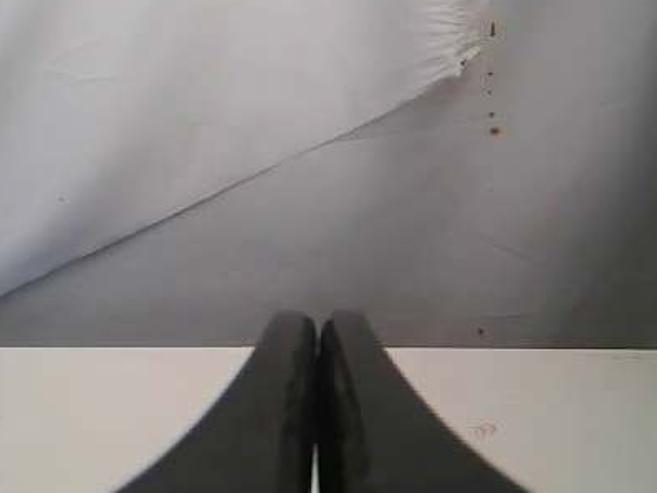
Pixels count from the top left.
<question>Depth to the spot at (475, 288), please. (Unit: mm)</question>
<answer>Roughly 991 mm</answer>
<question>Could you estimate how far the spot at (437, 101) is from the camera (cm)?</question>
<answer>Roughly 90.6 cm</answer>
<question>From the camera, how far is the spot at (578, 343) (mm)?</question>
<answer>Roughly 1006 mm</answer>
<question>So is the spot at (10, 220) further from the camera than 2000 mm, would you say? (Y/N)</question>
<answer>N</answer>
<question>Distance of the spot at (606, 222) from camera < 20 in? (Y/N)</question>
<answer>N</answer>
